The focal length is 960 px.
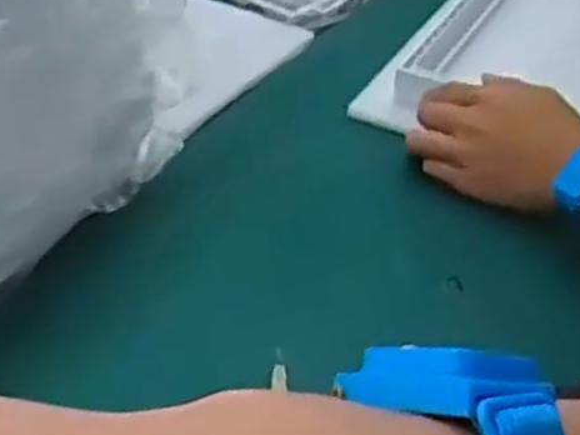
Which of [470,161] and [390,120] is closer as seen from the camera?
[470,161]

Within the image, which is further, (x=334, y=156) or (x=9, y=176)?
(x=334, y=156)

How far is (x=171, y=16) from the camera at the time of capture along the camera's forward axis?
594 mm

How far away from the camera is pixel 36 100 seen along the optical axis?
0.51 metres

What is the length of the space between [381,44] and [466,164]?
0.20 m

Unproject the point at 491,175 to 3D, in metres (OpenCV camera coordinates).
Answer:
(0.131, -0.027, 0.620)

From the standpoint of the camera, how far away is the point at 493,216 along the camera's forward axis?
62.0 cm

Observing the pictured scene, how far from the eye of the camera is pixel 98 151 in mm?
574

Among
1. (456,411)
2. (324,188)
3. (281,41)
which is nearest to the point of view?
(456,411)

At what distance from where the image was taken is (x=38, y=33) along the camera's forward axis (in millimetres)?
495

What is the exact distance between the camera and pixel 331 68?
0.77 meters

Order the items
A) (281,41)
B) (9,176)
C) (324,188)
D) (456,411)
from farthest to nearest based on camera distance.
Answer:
(281,41) → (324,188) → (9,176) → (456,411)

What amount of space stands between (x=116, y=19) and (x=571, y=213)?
29.9 cm

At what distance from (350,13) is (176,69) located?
271 millimetres

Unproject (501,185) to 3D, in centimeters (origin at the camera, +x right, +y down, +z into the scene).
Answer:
(13.7, -2.1, 61.4)

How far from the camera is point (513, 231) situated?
0.60 m

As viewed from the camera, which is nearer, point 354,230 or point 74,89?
point 74,89

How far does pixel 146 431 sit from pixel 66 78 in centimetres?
39.9

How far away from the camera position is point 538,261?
0.58 meters

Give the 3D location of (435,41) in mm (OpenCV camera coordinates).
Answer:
(113, -136, 744)

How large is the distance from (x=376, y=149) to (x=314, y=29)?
19.8 cm

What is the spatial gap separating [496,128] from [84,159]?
26.2 cm

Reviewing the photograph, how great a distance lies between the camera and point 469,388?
0.17 meters
